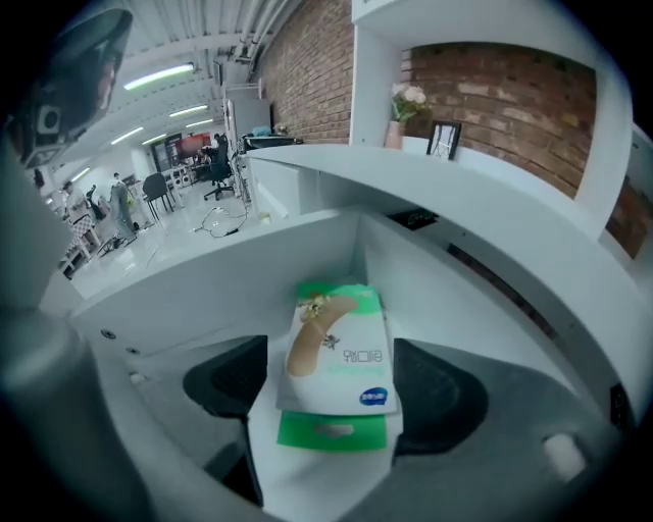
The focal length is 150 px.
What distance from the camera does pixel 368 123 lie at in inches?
18.61

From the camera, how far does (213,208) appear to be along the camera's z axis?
2.012 metres

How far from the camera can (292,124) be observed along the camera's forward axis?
143.7 centimetres

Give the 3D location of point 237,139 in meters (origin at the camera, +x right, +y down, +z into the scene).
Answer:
(-1.267, -1.747, 1.673)

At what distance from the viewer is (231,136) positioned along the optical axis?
1.805 m

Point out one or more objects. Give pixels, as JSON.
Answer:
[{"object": "open white desk drawer", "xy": [307, 236]}]

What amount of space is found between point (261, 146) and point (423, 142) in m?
1.088

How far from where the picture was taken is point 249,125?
165.1 cm

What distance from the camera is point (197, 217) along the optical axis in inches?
71.20

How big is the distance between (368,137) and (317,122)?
927mm

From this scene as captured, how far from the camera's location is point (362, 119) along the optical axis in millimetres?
453

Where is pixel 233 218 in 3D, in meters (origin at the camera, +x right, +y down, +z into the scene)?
(-1.186, -0.555, 1.756)

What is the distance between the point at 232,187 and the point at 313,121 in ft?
7.165

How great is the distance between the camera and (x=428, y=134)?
19.07 inches

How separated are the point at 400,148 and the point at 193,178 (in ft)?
17.761
